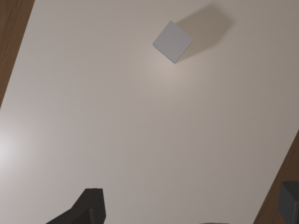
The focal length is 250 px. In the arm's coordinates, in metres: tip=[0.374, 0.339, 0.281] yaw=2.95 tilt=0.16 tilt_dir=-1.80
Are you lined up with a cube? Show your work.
Cube: at (172, 42)
Where the gripper would land: (176, 112)
Gap right in the picture ~ -0.005 m
Gap up in the picture ~ 0.121 m
Picture right, in the arm's axes = (cos(yaw), sin(yaw)) = (cos(2.95), sin(2.95)) = (-0.982, 0.190)
Picture up, in the arm's axes = (-sin(yaw), cos(yaw)) = (-0.190, -0.982)
Move = gap right * picture right + gap up * picture up = -0.005 * (-0.982, 0.190) + 0.121 * (-0.190, -0.982) = (-0.018, -0.120) m
New position = tip + move = (0.374, 0.339) + (-0.018, -0.120) = (0.356, 0.219) m
Distance to move = sqrt((-0.018)**2 + (-0.120)**2) = 0.121 m
Lined up (within 0.02 m)? 0.121 >= 0.02, so no
